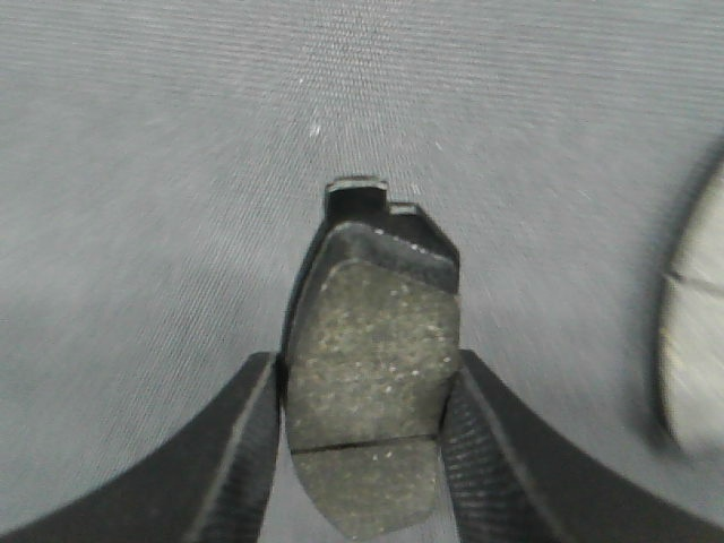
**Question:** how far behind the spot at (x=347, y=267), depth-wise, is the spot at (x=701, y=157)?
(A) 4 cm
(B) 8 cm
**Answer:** B

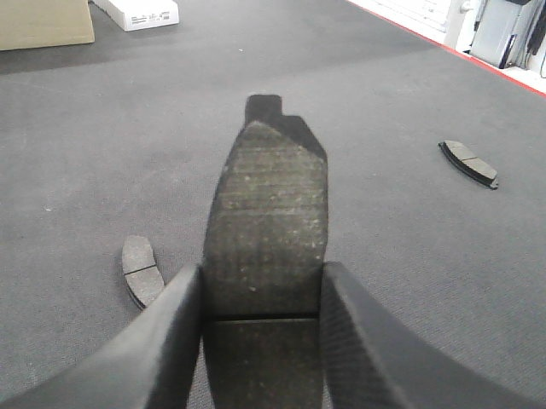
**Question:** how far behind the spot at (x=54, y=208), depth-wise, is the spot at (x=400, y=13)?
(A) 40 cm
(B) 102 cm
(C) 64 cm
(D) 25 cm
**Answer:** C

